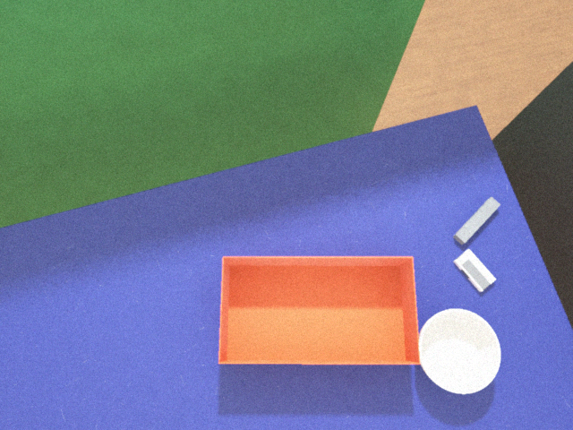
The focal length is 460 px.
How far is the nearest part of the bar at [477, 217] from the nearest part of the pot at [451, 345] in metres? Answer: 0.109
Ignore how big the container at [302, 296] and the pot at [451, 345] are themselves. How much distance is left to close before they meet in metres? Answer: 0.006
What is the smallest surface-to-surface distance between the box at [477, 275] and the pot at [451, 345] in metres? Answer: 0.051
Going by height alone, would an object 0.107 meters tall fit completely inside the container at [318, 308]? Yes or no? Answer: no
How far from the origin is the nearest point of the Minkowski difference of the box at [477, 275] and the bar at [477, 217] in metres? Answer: 0.011
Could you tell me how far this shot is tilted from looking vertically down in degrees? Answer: 15
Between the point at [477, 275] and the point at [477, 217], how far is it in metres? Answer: 0.091
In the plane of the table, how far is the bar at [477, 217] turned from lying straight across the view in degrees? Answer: 45
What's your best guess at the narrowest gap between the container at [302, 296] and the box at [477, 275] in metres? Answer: 0.082
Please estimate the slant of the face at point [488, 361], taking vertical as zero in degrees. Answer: 14
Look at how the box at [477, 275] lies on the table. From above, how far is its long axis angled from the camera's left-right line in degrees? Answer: 52
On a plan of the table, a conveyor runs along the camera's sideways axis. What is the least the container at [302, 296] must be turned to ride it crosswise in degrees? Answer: 89
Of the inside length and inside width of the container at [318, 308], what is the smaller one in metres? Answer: 0.139
